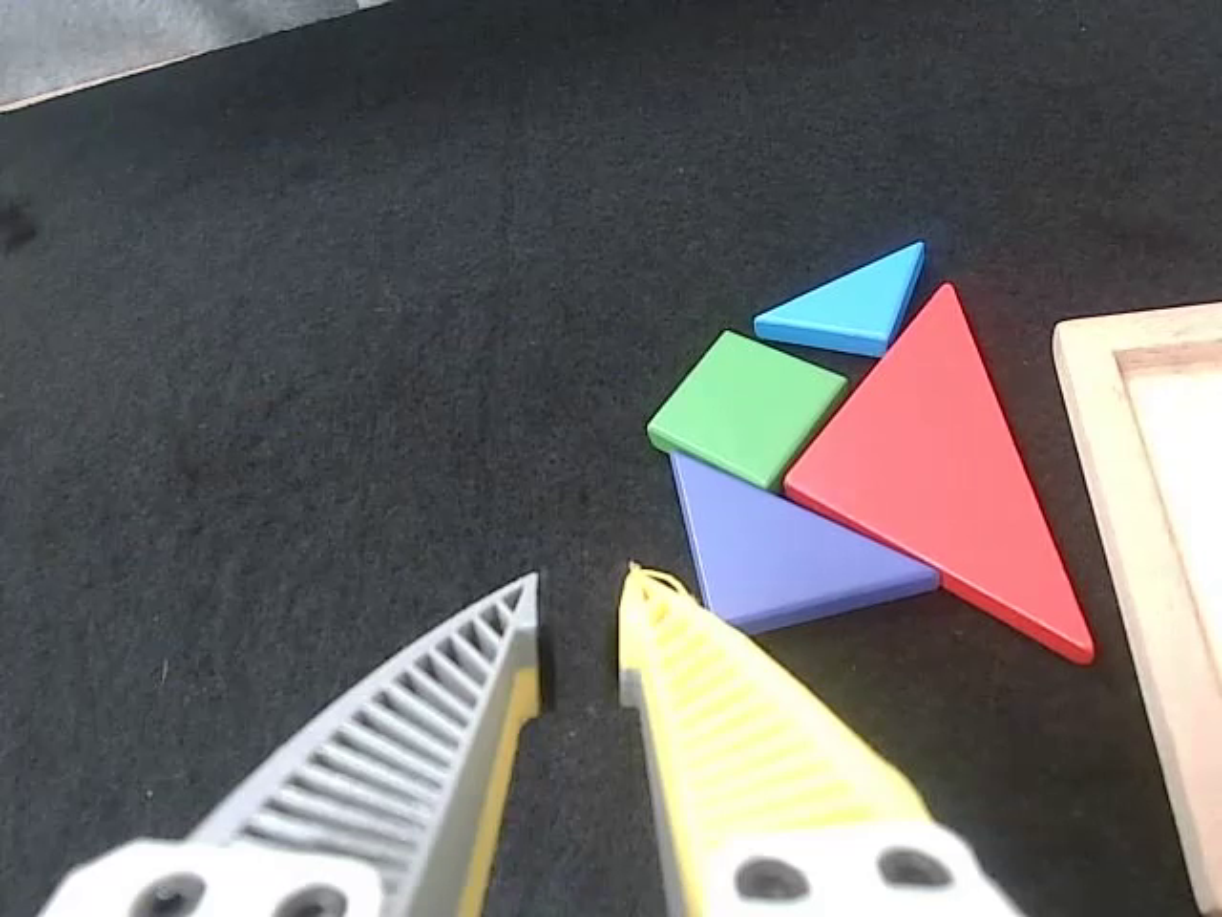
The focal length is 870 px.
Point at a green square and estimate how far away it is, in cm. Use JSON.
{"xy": [753, 402], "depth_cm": 20.7}
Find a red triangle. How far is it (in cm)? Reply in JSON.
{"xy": [913, 467], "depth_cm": 19.0}
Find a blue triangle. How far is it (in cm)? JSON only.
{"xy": [850, 314], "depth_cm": 21.8}
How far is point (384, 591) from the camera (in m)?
0.22
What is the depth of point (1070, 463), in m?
0.19
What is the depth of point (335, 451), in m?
0.25
